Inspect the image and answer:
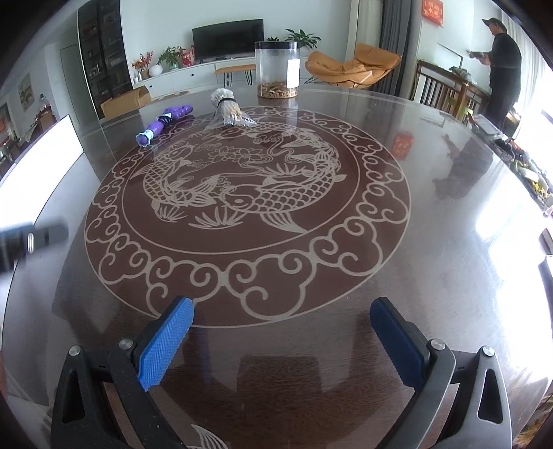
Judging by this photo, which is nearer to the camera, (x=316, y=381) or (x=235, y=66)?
(x=316, y=381)

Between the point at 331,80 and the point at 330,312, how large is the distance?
75.94 inches

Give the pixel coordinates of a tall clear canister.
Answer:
(277,69)

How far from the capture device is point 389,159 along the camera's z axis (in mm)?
213

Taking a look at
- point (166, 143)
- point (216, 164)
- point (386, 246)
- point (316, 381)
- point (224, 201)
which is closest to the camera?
point (316, 381)

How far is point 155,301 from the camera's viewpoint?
115 millimetres

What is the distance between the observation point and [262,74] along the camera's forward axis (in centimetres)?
31.4

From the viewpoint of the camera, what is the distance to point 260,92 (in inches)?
13.36

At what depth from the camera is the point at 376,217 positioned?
0.515 ft

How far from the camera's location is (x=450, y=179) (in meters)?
0.200

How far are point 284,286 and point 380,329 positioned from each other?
60 mm

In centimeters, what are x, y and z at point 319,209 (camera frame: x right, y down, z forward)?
(3.1, -2.1, 16.1)

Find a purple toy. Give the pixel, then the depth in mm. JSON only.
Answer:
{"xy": [154, 129], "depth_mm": 239}

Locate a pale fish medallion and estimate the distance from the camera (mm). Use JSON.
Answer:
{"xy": [242, 183], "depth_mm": 179}

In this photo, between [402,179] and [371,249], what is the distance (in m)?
0.107

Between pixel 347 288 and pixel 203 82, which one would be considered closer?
pixel 347 288

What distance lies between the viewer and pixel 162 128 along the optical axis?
0.850 ft

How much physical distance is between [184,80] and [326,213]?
2.921 metres

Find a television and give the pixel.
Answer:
(228, 35)

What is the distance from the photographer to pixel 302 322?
11.1cm

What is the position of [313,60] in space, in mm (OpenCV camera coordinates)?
(317, -1664, 1477)
